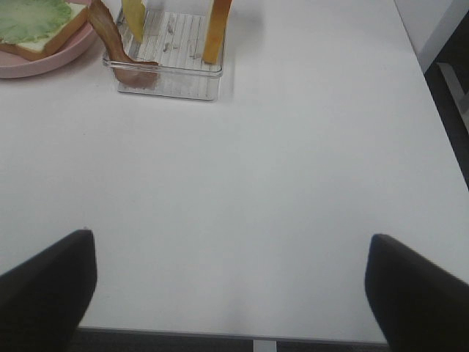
**Is the plate at 15,66 further left than the gripper is? Format: JSON**
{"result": true}

**Approach-axis distance from fingertips to the plate at 15,66, please. Measure in cm. Format: JSON**
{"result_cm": 32.5}

**Going by the picture from the wrist, should the gripper shift up or shift down to point at the plate at 15,66? Format: JSON**
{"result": "up"}

